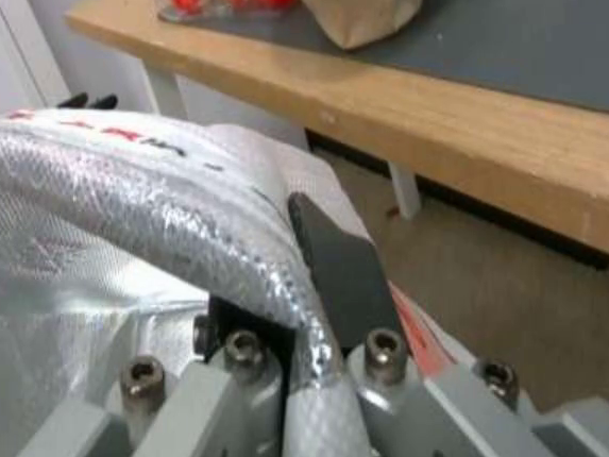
Give me the depth of the surface at (149, 407).
[A] 5.8 centimeters
[B] 13.6 centimeters
[C] 8.9 centimeters
Answer: [C] 8.9 centimeters
Give me the depth of the surface at (524, 280).
[A] 227.4 centimeters
[B] 892.3 centimeters
[C] 114.8 centimeters
[D] 450.5 centimeters
Answer: [C] 114.8 centimeters
Give me the depth of the surface at (201, 422).
[A] 7.9 centimeters
[B] 4.3 centimeters
[C] 1.3 centimeters
[D] 2.3 centimeters
Answer: [A] 7.9 centimeters
Give me the depth of the surface at (432, 406).
[A] 8.7 centimeters
[B] 15.0 centimeters
[C] 44.2 centimeters
[D] 25.7 centimeters
Answer: [A] 8.7 centimeters
Give me the depth of the surface at (68, 179).
[A] 2.7 centimeters
[B] 11.1 centimeters
[C] 6.9 centimeters
[D] 4.3 centimeters
Answer: [B] 11.1 centimeters
Give me the depth of the surface at (601, 344).
[A] 100.7 centimeters
[B] 51.6 centimeters
Answer: [A] 100.7 centimeters
